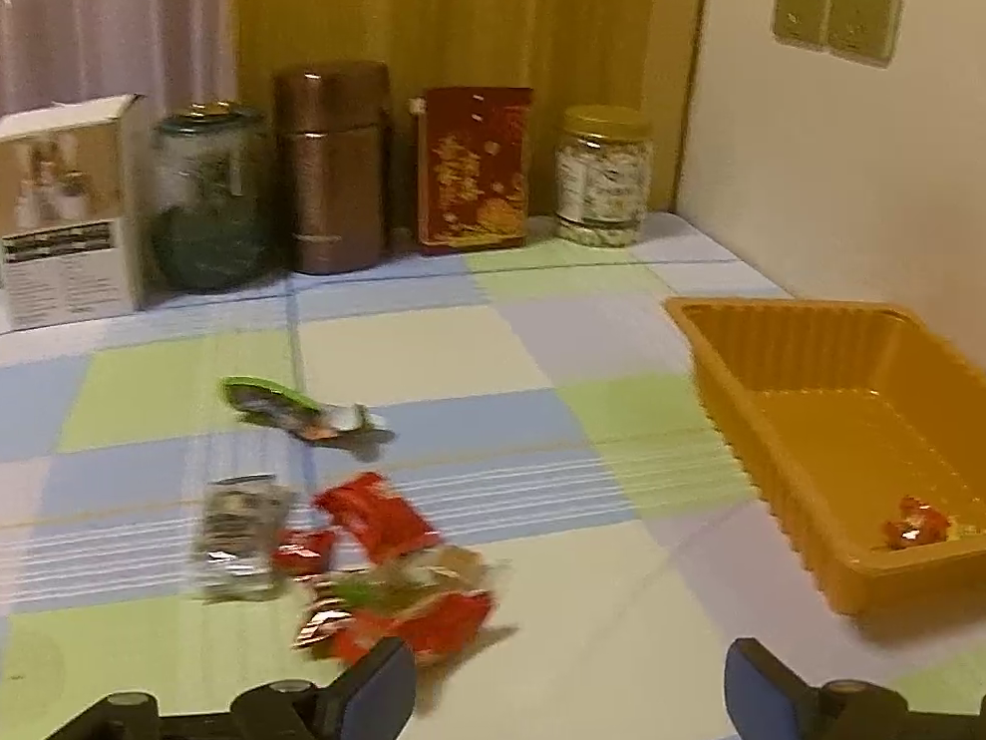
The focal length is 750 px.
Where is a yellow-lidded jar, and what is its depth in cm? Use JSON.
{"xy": [604, 179], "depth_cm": 70.7}
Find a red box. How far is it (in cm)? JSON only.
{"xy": [473, 169], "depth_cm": 65.9}
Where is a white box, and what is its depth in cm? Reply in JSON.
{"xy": [64, 213], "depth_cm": 49.5}
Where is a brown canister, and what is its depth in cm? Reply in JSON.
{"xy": [333, 169], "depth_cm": 60.6}
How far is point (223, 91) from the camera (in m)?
0.60
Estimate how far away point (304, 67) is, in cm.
58.7
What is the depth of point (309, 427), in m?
0.44
